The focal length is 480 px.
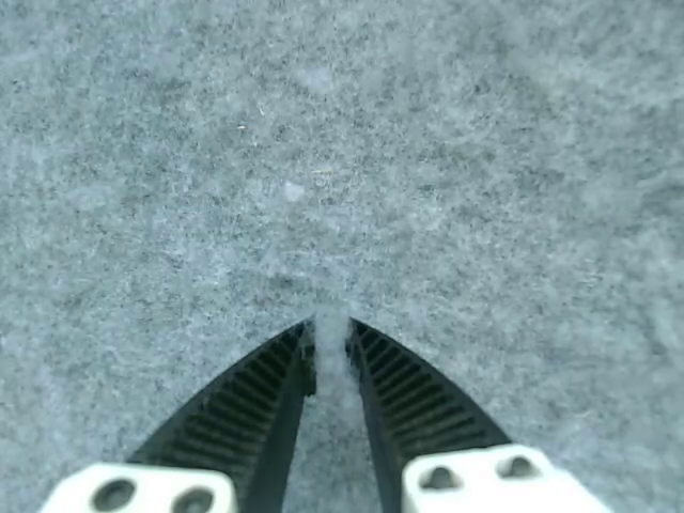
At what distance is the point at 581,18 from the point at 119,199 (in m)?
0.140

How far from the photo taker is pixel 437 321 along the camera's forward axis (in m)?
0.130

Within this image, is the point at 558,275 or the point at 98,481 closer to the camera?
the point at 98,481

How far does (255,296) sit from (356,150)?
0.167 feet

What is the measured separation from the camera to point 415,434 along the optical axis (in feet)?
0.294

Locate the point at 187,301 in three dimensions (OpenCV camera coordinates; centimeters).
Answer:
(-4.6, 1.4, 14.5)

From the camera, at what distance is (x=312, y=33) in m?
0.139

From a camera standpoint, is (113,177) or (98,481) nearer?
(98,481)

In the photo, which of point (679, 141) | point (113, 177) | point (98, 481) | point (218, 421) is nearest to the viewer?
point (98, 481)

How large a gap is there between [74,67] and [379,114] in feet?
0.335

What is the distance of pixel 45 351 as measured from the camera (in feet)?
0.512

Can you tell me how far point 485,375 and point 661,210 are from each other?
59 mm

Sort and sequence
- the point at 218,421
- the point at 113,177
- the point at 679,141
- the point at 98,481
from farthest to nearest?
the point at 113,177, the point at 679,141, the point at 218,421, the point at 98,481

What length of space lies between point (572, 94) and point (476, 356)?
0.235ft

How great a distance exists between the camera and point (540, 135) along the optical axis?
0.125m

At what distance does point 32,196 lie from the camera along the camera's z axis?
159mm

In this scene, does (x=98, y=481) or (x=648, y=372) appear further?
(x=648, y=372)

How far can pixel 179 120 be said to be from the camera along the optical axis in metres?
0.148

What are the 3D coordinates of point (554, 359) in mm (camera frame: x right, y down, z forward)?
(54, 26, 123)

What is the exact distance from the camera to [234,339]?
5.58 inches

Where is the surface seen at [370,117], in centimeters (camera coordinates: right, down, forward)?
(0.8, -3.9, 13.5)

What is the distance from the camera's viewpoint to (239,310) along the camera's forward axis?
0.465ft

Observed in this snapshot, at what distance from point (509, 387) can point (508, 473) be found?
0.161 feet
